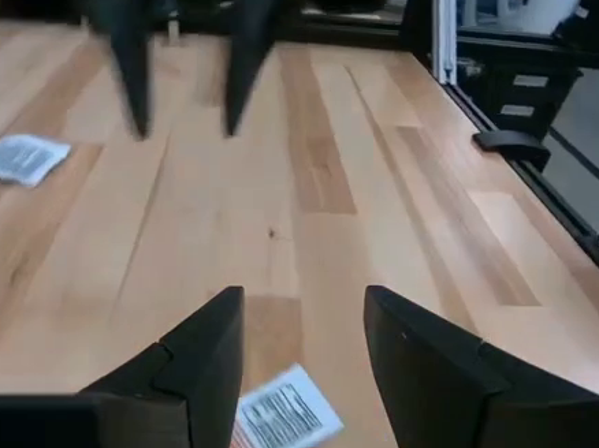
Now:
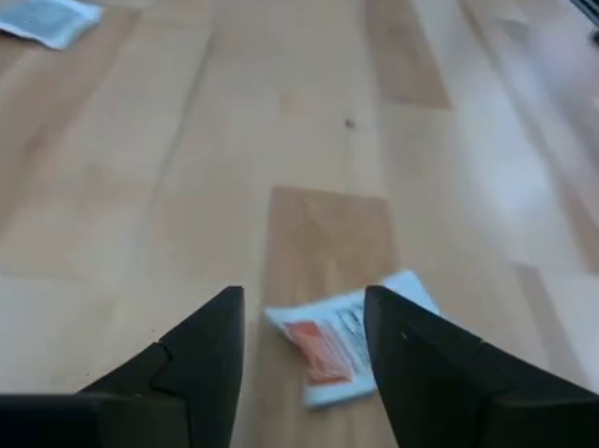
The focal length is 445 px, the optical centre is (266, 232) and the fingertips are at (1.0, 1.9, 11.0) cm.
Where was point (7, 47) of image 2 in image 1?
out of view
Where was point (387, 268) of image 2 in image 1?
[296, 357]
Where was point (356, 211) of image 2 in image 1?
[274, 310]
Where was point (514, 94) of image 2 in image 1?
[406, 194]
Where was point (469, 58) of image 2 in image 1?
[372, 164]
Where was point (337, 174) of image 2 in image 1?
[260, 279]
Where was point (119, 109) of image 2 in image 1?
[86, 237]
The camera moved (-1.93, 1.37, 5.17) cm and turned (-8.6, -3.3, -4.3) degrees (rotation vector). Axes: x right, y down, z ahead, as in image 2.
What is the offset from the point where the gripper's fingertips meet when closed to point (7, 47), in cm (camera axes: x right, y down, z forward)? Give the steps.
Match in image 1: out of view, so can't triangulate
Depth by eye ≈ 23.0 cm
Right of the camera ≈ -13.6 cm
Down from the camera ≈ -9.7 cm
From the fingertips = (right, down, depth) − fingertips = (-13.6, -9.7, 23.0) − (1.0, 1.9, 11.0) = (-14.6, -11.6, 12.0) cm
Would closing now pinch that exact spot? no
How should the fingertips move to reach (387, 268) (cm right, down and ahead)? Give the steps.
Match in image 1: (296, 357)
Lens distortion: small
Without the rotation = (296, 357) rotated by (8.6, 3.3, 4.3) degrees = (314, 291)
Shift in x = 314 − 387 = -73 px
Pixels from centre = 314 − 266 = 48 px
Depth = (focal length × move right − pixels from centre × move ahead) / shift = (445 × (-1.93) − 48 × 5.17) / (-73) = (-858.85 − 248.16) / (-73) = -1107.01 / (-73) = 15.2 cm
Right of the camera = (x − centre x) × depth / focal length = (387 − 266) × 15.2 / 445 = 4.1 cm
Down from the camera = (y − centre y) × depth / focal length = (268 − 232) × 15.2 / 445 = 1.2 cm
From the fingertips = (right, down, depth) − fingertips = (4.1, 1.2, 15.2) − (1.0, 1.9, 11.0) = (3.1, -0.7, 4.2) cm
Would closing now pinch that exact spot? no
